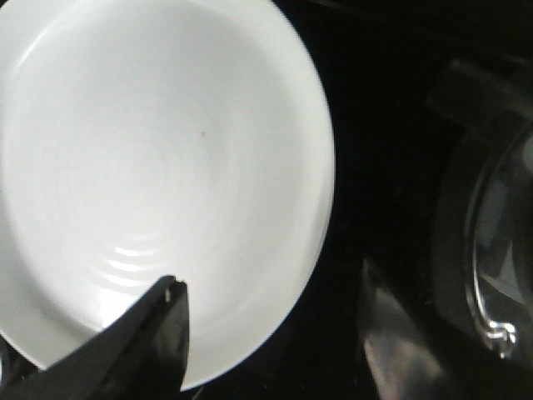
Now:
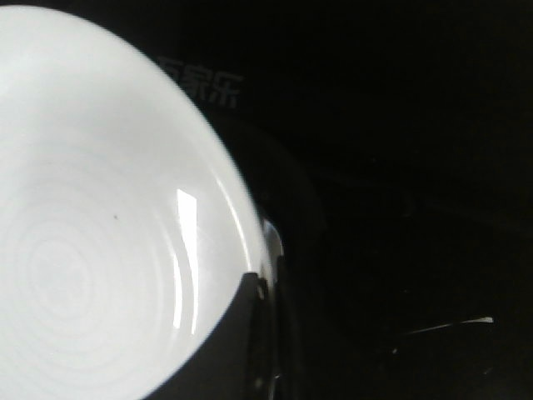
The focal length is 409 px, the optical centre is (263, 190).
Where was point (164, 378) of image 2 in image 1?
out of view
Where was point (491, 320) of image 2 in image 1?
out of view
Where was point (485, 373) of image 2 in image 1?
out of view
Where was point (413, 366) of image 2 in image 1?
out of view
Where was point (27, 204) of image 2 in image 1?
out of view
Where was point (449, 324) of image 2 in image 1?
out of view
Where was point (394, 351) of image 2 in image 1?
out of view
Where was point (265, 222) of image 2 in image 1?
out of view
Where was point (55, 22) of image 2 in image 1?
out of view
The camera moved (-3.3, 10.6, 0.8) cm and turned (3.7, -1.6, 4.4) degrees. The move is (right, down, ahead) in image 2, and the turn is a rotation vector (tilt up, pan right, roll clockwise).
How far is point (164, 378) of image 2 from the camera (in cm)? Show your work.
In image 1: out of view, so can't triangulate
Depth: about 13.4 cm
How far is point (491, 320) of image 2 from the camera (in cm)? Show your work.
In image 1: out of view, so can't triangulate
Depth: about 15.8 cm
